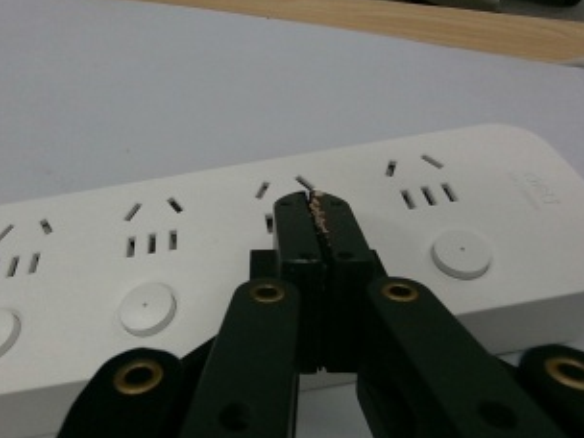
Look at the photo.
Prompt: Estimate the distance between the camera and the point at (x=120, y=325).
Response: about 4.1 inches

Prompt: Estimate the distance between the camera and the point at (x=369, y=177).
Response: about 5.3 inches

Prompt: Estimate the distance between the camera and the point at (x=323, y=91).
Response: about 9.0 inches

